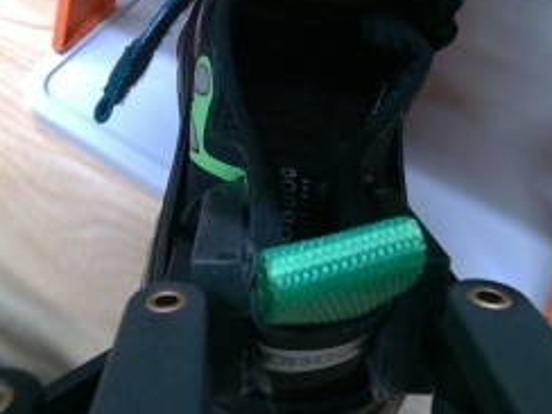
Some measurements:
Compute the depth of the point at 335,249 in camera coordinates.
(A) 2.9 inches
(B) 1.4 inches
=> (A)
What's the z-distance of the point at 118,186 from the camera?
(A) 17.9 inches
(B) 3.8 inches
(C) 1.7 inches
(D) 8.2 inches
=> (D)
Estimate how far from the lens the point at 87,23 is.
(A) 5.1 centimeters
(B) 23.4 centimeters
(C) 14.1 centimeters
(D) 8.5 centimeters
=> (B)
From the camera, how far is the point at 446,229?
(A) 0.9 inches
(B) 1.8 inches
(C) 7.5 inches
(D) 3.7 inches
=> (C)
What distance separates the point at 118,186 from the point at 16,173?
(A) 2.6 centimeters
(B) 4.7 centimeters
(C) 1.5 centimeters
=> (B)
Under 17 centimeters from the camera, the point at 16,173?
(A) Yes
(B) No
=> (B)
